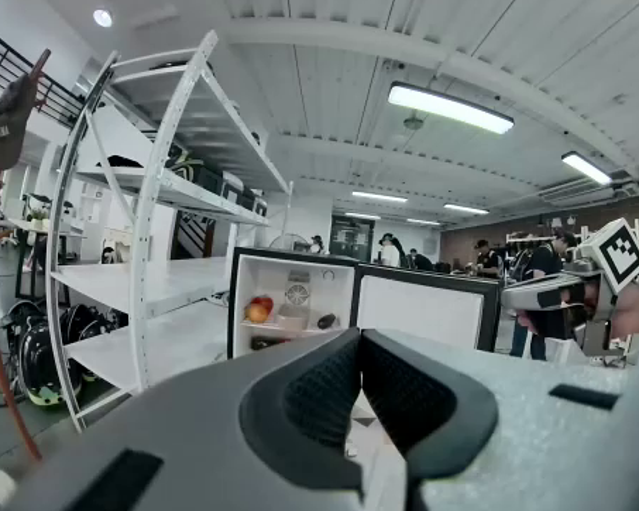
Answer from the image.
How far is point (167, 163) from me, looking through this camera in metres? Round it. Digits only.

1.0

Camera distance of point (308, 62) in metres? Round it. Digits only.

1.5

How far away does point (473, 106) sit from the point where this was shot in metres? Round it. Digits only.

1.2

